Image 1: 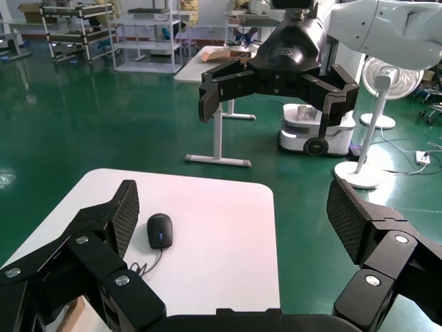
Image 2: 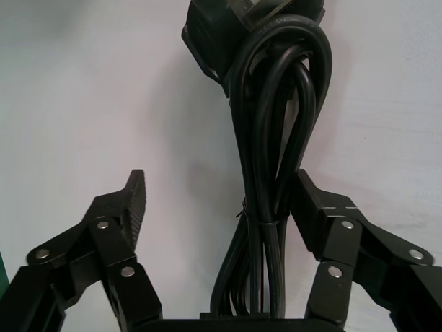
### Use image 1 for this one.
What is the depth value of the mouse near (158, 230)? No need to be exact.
approx. 0.6 metres

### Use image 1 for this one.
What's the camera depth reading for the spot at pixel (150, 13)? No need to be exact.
approx. 4.4 metres

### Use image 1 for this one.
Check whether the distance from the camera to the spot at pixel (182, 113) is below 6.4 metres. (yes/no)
yes

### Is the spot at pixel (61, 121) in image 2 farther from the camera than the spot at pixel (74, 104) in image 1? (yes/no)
no

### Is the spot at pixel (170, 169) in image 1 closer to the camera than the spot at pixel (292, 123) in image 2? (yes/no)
no

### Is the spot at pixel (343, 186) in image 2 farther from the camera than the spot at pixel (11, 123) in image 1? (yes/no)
no

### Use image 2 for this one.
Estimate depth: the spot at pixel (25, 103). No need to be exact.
approx. 0.2 metres

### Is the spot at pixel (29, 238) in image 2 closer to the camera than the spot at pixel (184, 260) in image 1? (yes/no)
yes

